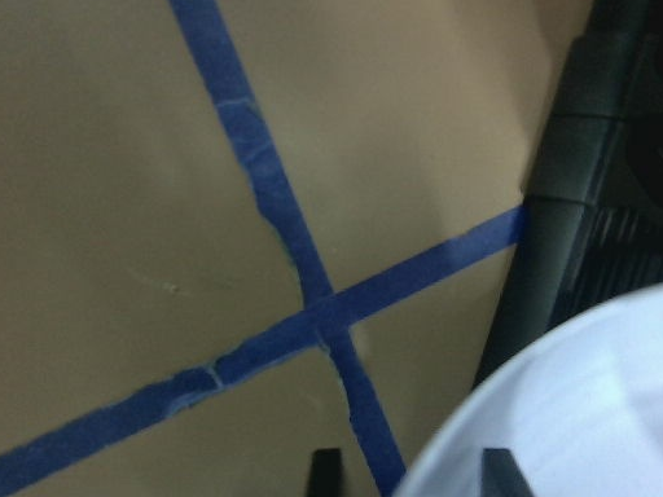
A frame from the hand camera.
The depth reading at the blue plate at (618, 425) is 17.4 centimetres.
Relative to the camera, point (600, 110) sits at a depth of 18.0 centimetres.
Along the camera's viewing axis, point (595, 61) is 18.1 centimetres out.
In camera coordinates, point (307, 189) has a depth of 17.0 centimetres.
